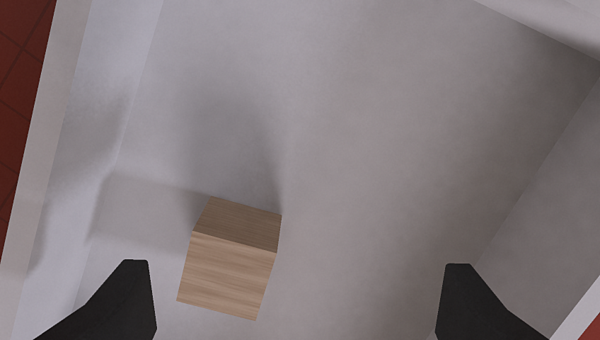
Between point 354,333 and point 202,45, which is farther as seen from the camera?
point 354,333

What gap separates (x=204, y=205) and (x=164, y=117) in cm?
3.8

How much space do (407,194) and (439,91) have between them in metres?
0.041

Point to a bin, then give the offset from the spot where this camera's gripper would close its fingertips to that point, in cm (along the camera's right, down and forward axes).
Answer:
[320, 146], offset (0.9, -4.3, 4.9)

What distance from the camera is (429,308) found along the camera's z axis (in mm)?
189

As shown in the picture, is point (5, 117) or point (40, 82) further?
point (5, 117)

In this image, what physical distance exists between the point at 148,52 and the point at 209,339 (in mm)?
127

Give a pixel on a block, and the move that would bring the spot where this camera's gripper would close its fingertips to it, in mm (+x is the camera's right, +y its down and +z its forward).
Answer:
[230, 258], offset (-23, -4, 33)

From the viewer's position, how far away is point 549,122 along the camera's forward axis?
16.0 centimetres

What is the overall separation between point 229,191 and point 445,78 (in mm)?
91

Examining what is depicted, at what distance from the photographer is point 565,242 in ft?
0.457

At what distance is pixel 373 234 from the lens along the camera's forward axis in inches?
6.99

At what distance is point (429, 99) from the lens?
0.158 m

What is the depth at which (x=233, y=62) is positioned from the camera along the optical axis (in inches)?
6.11

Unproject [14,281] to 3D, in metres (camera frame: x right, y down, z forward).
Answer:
(-0.084, 0.033, 0.128)

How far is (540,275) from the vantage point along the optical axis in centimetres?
14.4

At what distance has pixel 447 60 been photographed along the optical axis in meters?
0.153

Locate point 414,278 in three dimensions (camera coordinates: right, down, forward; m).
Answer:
(0.049, 0.046, 0.184)
